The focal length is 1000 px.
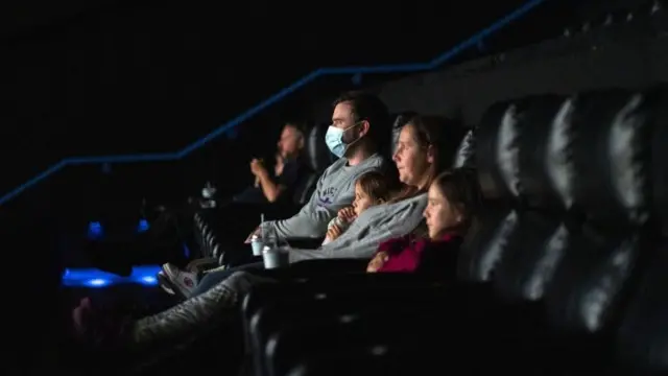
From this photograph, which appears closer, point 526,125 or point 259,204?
point 526,125

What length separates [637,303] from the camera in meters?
1.95

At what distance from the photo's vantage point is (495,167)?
99.3 inches

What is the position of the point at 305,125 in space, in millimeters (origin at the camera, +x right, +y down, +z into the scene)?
(-165, -357, 5734)

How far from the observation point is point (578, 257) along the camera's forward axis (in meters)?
2.20

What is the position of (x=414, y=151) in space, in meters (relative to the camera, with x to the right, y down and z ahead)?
(0.25, -0.11, 3.06)

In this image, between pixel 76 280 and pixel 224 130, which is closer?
pixel 76 280

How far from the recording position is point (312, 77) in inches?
299

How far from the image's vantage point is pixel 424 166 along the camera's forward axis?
3.10m

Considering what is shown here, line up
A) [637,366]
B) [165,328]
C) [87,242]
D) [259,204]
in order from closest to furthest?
[637,366] < [165,328] < [259,204] < [87,242]

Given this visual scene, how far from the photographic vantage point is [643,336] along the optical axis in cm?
188

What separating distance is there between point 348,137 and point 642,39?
1432 millimetres

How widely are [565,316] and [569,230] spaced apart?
215 mm

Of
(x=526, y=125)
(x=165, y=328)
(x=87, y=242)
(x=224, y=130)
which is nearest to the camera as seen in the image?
(x=526, y=125)

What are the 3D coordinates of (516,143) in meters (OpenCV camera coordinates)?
(0.44, -0.11, 2.41)

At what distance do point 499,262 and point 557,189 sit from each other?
38cm

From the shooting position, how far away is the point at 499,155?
8.15 feet

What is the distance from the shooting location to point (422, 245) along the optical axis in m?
2.78

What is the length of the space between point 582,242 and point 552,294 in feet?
0.46

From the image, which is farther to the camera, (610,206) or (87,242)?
(87,242)

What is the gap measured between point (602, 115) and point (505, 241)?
2.04 feet

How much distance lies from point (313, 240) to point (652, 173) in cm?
214

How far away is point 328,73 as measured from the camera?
298 inches
